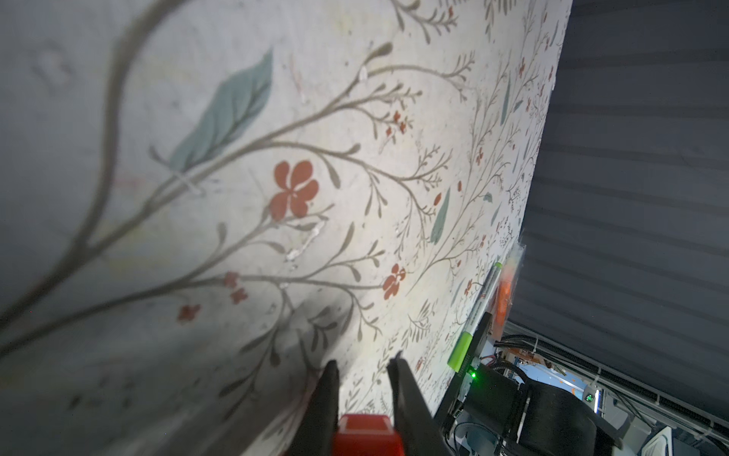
**Depth to the red padlock @ (366, 434), please. I need it in centimetres. Tell me briefly.**
The z-distance from the camera to the red padlock @ (366, 434) is 7.3 cm.

**what depth is the spot at pixel (340, 56) at
I need it in centimetres. Tell me briefly.**
The camera is separated from the spot at pixel (340, 56) by 6.8 cm.

**Estimate how far from the lens the spot at pixel (646, 299) is. I need it in centimetres. Tell me briefly.**
The depth of the spot at pixel (646, 299) is 44.2 cm.

**Checking: how far is the spot at pixel (556, 330) from my camera right now, in centimetres? Tell me briefly.**
From where the picture was taken, the spot at pixel (556, 330) is about 58.7 cm away.

**From this vantage point, how far off is the spot at pixel (316, 49), in centimetres? Tell me briefly.**
In this image, the depth of the spot at pixel (316, 49) is roughly 6.2 cm.

**How far from the spot at pixel (313, 250) is the red padlock @ (366, 434), in centimetres? Tell me briefly.**
The Euclidean distance from the red padlock @ (366, 434) to the spot at pixel (313, 250) measures 5.2 cm.

